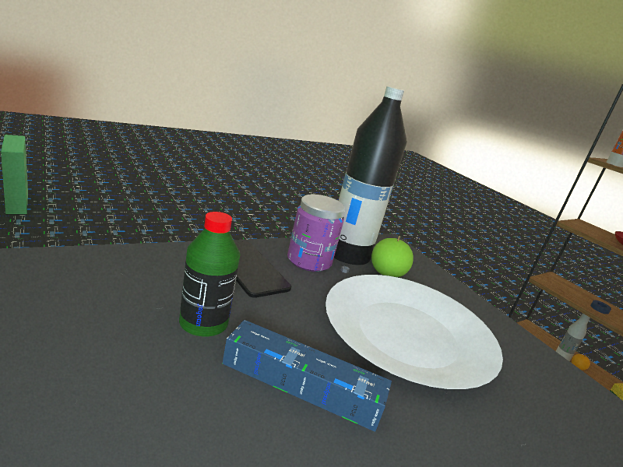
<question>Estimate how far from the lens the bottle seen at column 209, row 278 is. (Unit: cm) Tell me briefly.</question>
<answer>Close to 49.3 centimeters.</answer>
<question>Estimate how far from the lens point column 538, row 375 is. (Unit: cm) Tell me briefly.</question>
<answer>Close to 60.6 centimeters.</answer>
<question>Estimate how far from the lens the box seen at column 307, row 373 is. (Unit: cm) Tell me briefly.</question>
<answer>Close to 45.5 centimeters.</answer>
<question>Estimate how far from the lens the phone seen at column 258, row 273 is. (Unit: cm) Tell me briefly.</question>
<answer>Close to 67.4 centimeters.</answer>
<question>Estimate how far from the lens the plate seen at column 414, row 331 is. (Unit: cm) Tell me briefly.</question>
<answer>Close to 63.0 centimeters.</answer>
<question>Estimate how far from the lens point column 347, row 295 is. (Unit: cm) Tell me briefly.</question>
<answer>Close to 66.1 centimeters.</answer>
